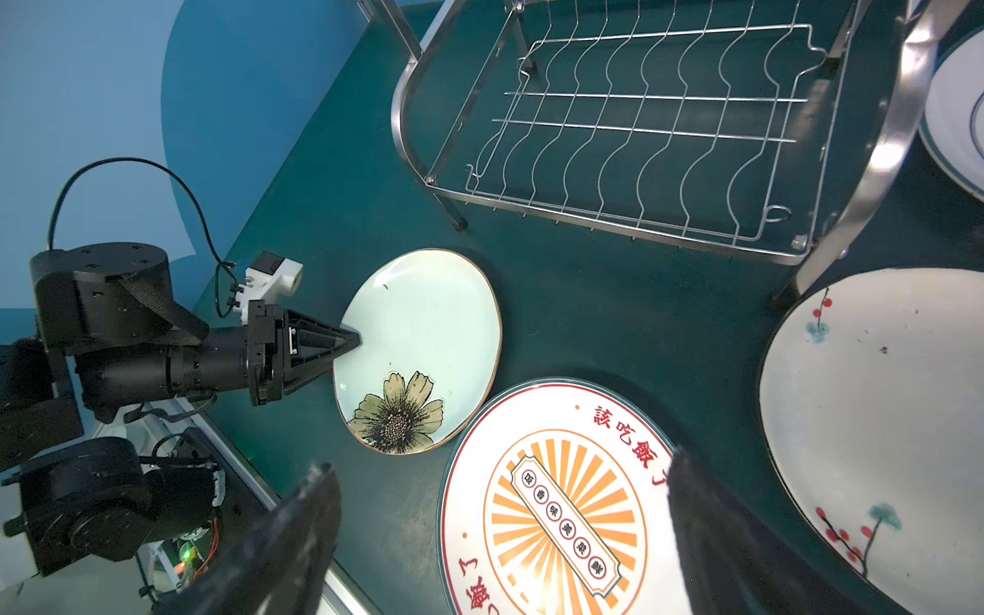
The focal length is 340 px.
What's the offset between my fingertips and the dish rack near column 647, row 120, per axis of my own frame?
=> Right by 16.1 centimetres / up by 7.2 centimetres / forward by 33.9 centimetres
